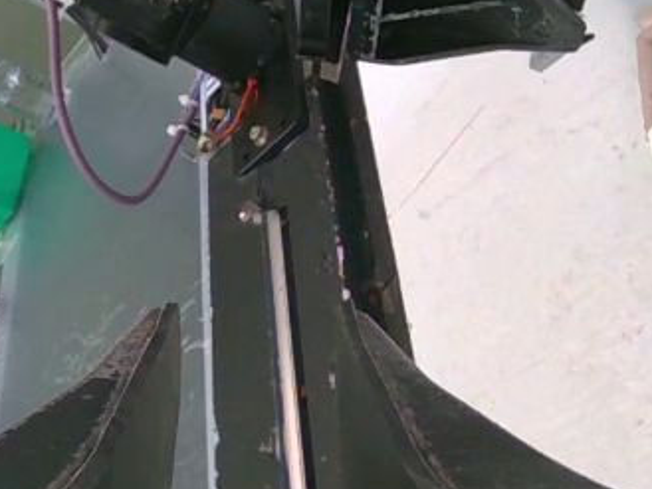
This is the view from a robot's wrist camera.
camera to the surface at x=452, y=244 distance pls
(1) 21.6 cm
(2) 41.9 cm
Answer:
2
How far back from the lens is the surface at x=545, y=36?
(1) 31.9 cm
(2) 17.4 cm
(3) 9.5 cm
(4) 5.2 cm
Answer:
1
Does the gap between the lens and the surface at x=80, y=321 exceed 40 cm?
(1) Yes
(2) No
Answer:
1
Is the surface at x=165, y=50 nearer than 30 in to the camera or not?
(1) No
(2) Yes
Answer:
2
